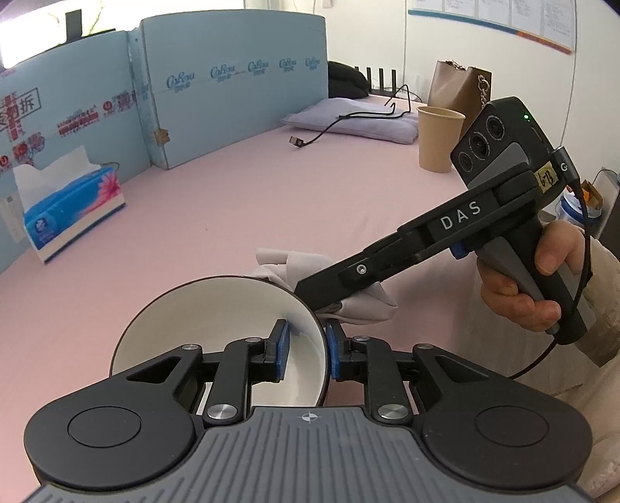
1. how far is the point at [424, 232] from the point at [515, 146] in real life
~9.7 centimeters
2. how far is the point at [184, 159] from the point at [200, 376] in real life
~46.6 centimeters
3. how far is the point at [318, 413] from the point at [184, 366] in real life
~4.4 centimeters
